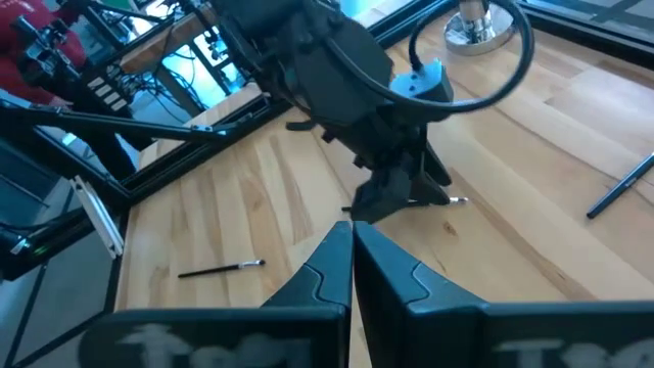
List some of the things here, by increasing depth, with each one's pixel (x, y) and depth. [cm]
black pen: [648, 164]; 29.5 cm
silver metal lamp base: [486, 34]; 47.6 cm

